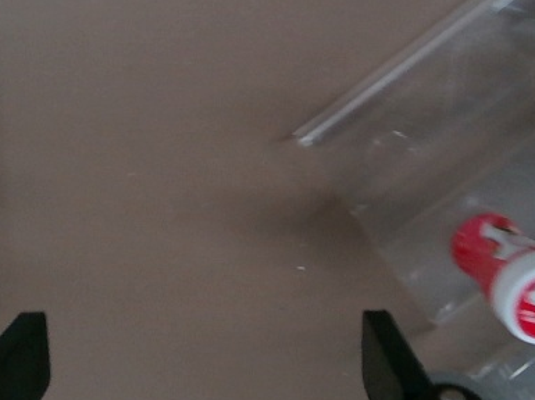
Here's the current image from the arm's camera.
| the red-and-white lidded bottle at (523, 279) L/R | Right. |
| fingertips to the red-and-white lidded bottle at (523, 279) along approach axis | 147 mm. |
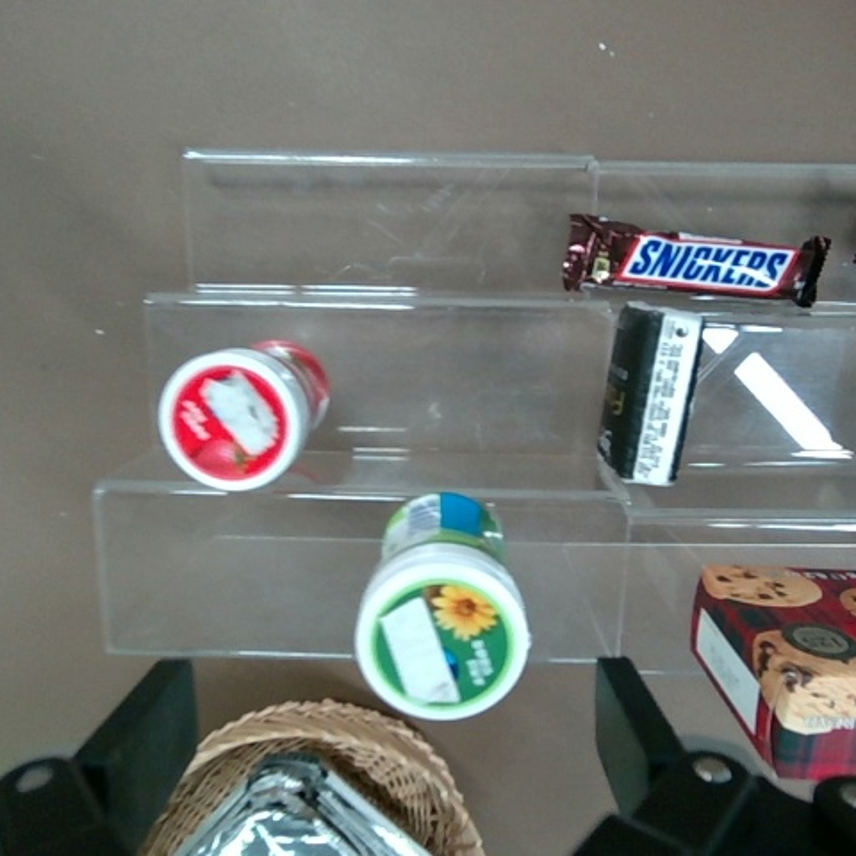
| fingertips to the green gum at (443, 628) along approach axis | 56 mm. |
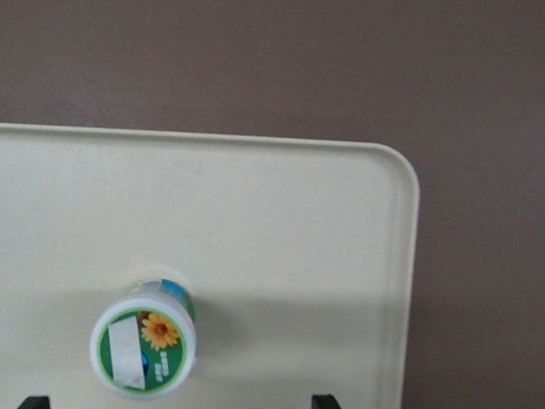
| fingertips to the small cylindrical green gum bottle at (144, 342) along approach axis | 70 mm. |
